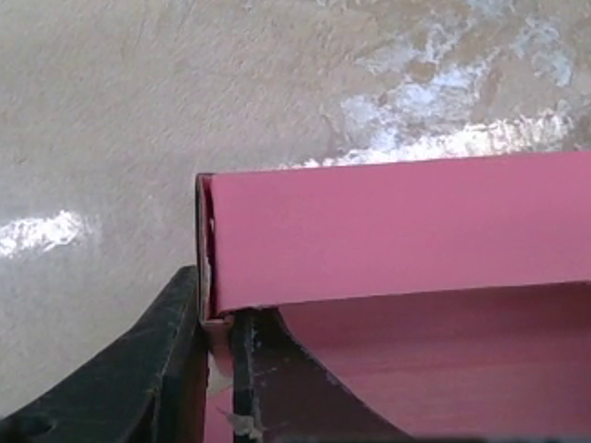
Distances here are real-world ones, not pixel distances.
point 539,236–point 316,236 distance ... 35mm
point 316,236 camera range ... 113mm
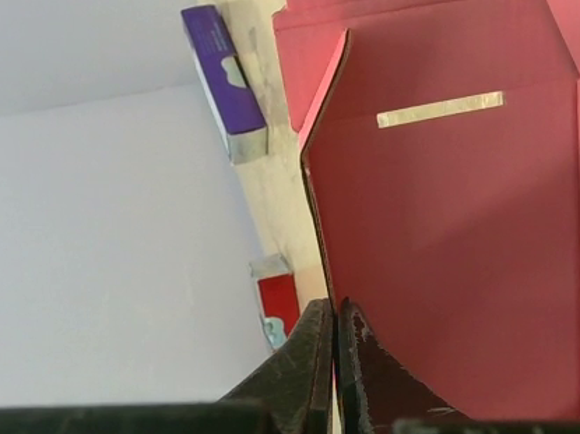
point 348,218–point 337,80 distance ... 33mm
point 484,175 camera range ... 136mm
